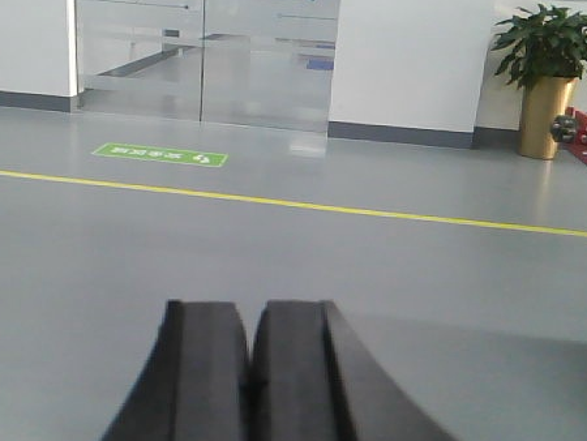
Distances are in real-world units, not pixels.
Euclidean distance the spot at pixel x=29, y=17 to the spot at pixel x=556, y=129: 382cm
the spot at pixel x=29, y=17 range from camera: 423cm
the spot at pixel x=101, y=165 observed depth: 335cm
